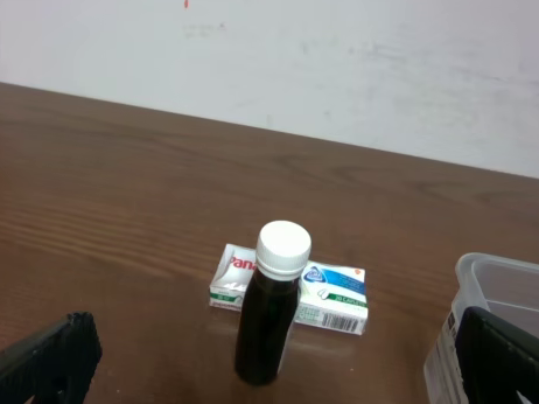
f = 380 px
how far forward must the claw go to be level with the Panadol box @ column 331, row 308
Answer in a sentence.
Only counting the approach direction, the Panadol box @ column 331, row 308 is forward of the fingertip plane by 144mm.
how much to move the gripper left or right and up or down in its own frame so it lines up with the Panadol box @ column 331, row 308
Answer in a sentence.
To center the Panadol box @ column 331, row 308 on the tool axis, the gripper moves 48mm to the right and 127mm down.
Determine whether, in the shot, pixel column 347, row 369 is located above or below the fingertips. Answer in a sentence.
In the shot, pixel column 347, row 369 is below the fingertips.
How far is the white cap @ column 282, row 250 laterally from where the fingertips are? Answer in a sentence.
The arm's lateral step to align the jaws with the white cap @ column 282, row 250 is 9mm to the right.
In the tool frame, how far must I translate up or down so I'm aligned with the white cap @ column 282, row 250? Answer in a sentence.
The TCP, moving up or down in the tool frame to center on the white cap @ column 282, row 250, needs to go 44mm down.
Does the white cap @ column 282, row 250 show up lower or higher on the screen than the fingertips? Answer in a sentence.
In the image, the white cap @ column 282, row 250 appears higher than the fingertips.
